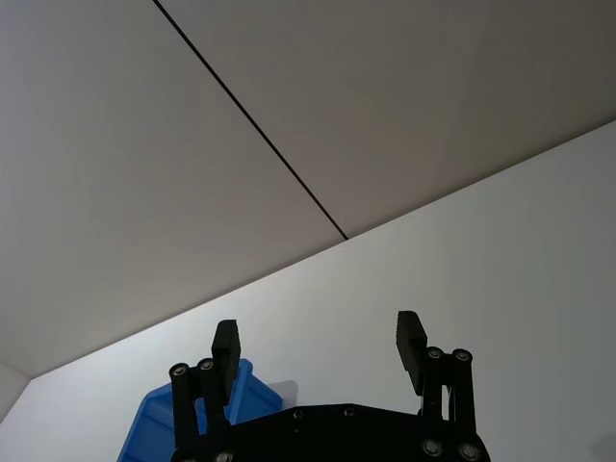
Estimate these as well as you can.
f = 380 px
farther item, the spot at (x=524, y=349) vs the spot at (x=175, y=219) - the spot at (x=175, y=219)
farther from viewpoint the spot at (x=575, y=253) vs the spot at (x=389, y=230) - the spot at (x=389, y=230)
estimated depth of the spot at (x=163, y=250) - 65.8 cm
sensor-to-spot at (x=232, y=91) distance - 46.0 cm
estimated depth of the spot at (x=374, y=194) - 53.8 cm
